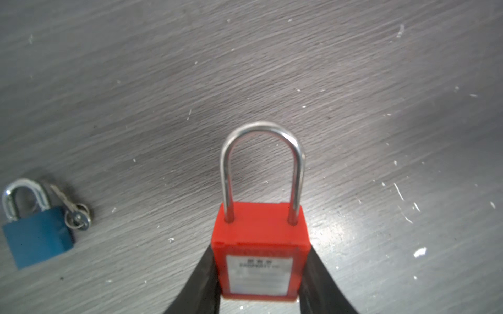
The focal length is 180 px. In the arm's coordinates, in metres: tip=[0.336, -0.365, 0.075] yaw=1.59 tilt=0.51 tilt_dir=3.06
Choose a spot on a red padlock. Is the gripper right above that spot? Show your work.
Red padlock: pixel (258, 228)
Where the gripper would land: (256, 251)
Gap right in the picture ≈ -0.001 m
Gap up in the picture ≈ 0.020 m
Picture right, in the arm's axes = (cos(yaw), sin(yaw)) = (cos(1.59), sin(1.59)) = (-0.019, 1.000)
Picture up, in the arm's axes = (-sin(yaw), cos(yaw)) = (-1.000, -0.019)
Move = gap right × picture right + gap up × picture up = -0.001 × (-0.019, 1.000) + 0.020 × (-1.000, -0.019) = (-0.020, -0.001) m
Goal = tip + move = (0.336, -0.365) + (-0.020, -0.001) = (0.316, -0.366) m
Distance to move = √((-0.020)² + (-0.001)²) = 0.02002 m
Lined up (within 0.02 m)? 0.02002 ≥ 0.02, so no
